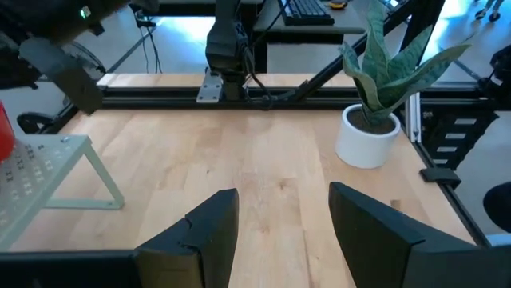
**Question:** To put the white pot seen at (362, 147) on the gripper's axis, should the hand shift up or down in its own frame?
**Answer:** In the gripper frame, pointing straight at the white pot seen at (362, 147) requires the gripper to move down.

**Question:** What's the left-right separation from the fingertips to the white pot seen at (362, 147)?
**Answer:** Roughly 16.4 centimeters right for the white pot.

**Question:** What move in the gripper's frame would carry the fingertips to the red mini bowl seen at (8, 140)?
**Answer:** It's 28.7 centimeters left, 3.5 centimeters down and 17.1 centimeters forward.

